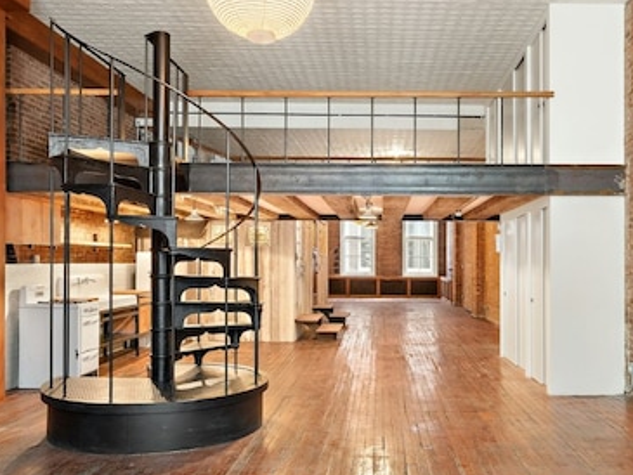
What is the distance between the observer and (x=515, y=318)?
7967 millimetres

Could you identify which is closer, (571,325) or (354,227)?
(571,325)

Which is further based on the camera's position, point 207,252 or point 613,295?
point 613,295

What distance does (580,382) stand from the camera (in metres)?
6.13

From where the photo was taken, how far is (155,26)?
7.63m

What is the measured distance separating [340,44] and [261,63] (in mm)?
1441

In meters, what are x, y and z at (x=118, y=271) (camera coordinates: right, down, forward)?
(-3.09, 0.55, 10.45)

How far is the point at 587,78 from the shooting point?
20.7 ft

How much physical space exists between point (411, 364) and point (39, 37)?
5916 millimetres

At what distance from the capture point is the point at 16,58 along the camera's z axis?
8.06 metres

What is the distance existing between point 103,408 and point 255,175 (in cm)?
249

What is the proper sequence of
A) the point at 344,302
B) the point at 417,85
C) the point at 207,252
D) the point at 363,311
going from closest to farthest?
the point at 207,252 < the point at 417,85 < the point at 363,311 < the point at 344,302

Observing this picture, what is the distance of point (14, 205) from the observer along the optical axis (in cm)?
691

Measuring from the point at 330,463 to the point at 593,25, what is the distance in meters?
5.19

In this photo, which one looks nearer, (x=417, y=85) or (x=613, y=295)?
(x=613, y=295)

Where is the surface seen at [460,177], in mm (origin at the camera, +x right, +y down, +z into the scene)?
(1518, -629, 6404)

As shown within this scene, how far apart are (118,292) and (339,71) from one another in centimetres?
461

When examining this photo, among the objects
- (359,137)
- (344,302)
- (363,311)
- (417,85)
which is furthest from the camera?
(344,302)

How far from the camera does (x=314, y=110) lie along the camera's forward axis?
36.4 feet

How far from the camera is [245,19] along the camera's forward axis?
11.4ft

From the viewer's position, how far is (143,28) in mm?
7718

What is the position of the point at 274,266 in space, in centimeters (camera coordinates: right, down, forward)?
(-68, 50, 1089)

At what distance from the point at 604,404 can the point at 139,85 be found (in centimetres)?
799
